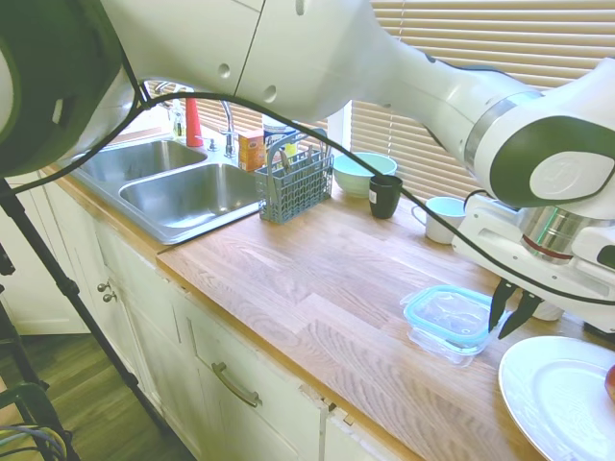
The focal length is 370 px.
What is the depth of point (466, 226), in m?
0.472
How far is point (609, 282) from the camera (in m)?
0.378
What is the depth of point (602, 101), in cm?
29.4
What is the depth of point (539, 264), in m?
0.423
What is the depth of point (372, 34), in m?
0.250
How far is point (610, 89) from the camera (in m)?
0.296
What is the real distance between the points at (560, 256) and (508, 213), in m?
0.073
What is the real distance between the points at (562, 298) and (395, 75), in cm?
30.6
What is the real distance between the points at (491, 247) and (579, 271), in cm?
9.1
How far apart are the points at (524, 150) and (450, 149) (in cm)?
10.1
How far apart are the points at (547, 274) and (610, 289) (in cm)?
5.7
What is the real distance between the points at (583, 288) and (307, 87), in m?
0.367
